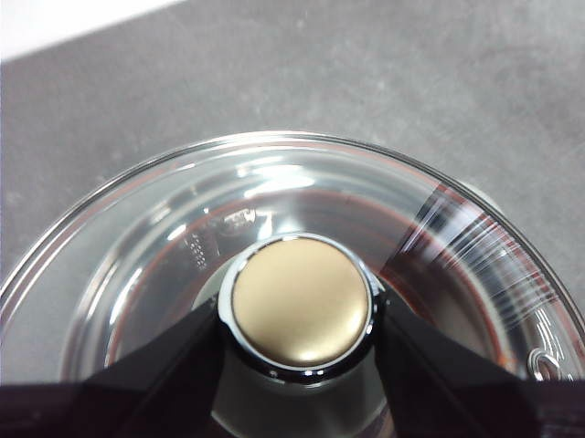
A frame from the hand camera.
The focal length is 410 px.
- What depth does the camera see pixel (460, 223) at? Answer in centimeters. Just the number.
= 19.7
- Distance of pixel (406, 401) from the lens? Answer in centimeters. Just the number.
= 9.7
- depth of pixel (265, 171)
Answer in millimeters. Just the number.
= 215
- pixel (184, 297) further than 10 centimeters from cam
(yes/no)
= Yes
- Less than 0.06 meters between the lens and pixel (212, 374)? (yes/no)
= No
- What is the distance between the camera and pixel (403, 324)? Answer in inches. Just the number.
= 4.1
